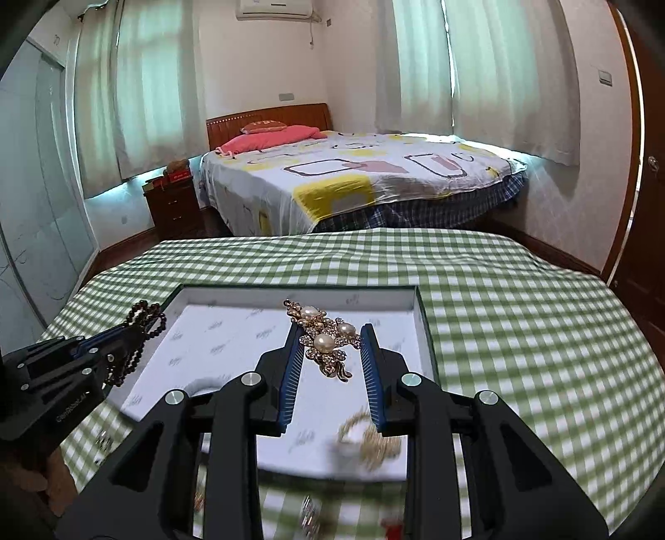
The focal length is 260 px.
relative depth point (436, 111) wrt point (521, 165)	11.6in.
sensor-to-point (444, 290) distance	12.7in.
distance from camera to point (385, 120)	72.4in.
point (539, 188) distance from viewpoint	43.5in.
